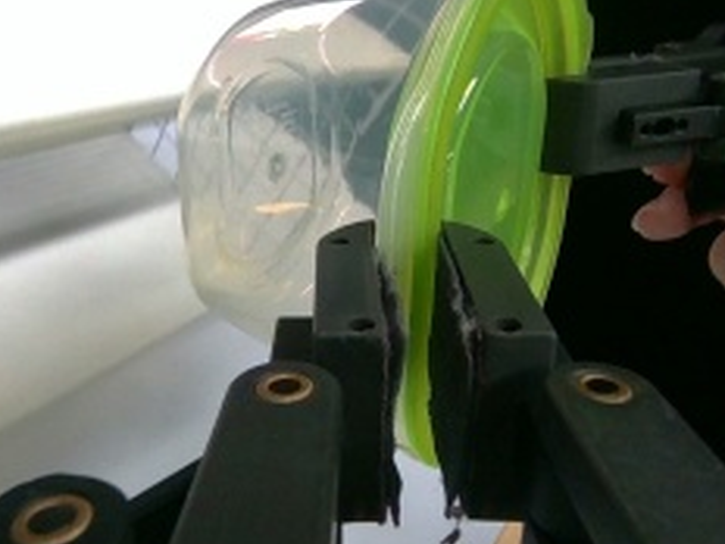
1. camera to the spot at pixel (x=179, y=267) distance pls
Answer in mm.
That's 427 millimetres.
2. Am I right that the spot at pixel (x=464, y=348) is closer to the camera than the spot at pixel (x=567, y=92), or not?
Yep
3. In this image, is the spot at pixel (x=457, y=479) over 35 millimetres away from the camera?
Yep
